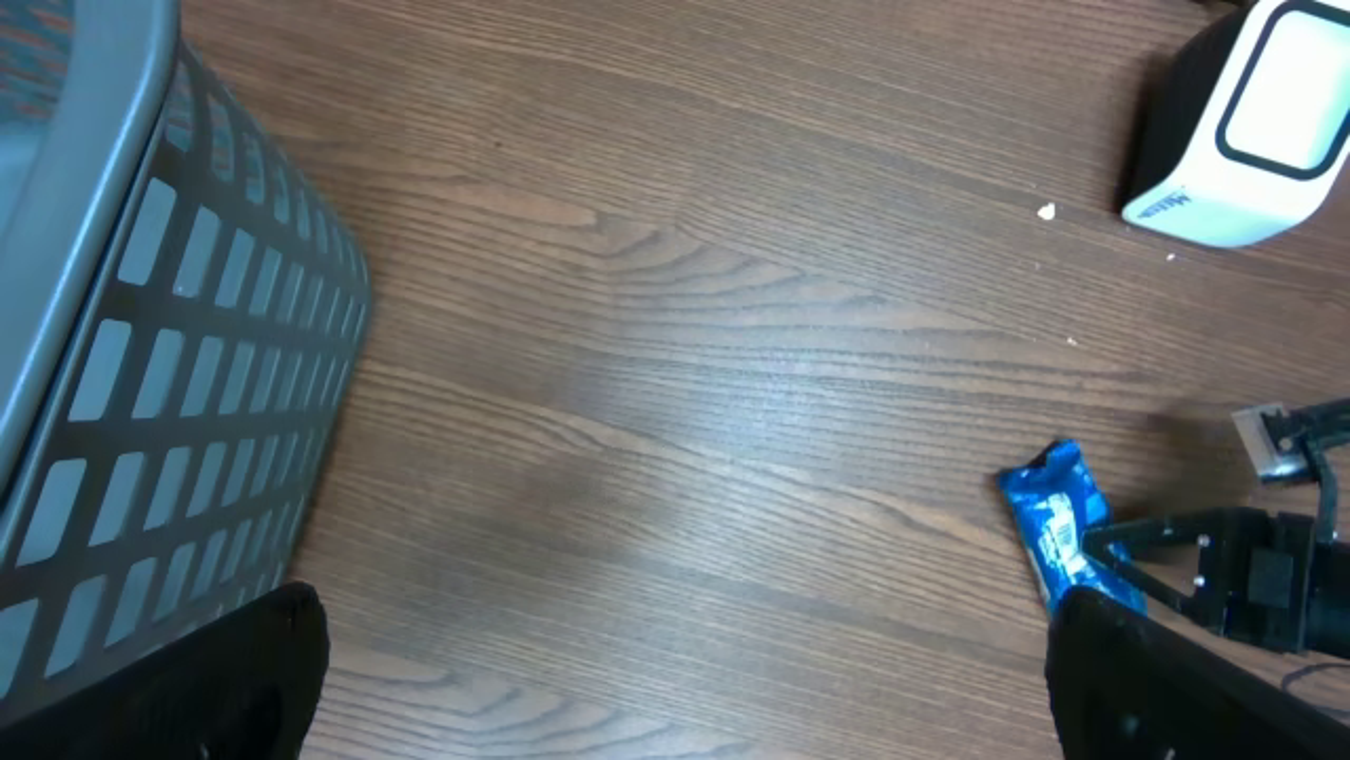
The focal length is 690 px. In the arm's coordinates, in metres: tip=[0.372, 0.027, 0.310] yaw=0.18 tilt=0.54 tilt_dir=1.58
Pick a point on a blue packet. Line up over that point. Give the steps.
Blue packet: at (1051, 495)
Going straight down, the gripper lands at: (621, 476)
Error right in the picture: about 0.259 m
Error up in the picture: about -0.010 m
Picture right, in the arm's axes = (cos(yaw), sin(yaw)) = (cos(0.18), sin(0.18)) = (0.984, 0.179)
Picture up, in the arm's axes = (-sin(yaw), cos(yaw)) = (-0.179, 0.984)
Move = error right * picture right + error up * picture up = 0.259 * (0.984, 0.179) + (-0.010) * (-0.179, 0.984) = (0.257, 0.037) m
Target = tip + move = (0.372, 0.027) + (0.257, 0.037) = (0.629, 0.064) m
Distance to move = sqrt(0.257^2 + 0.037^2) = 0.260 m
Lined up already (within 0.02 m)? 0.260 >= 0.02, so no
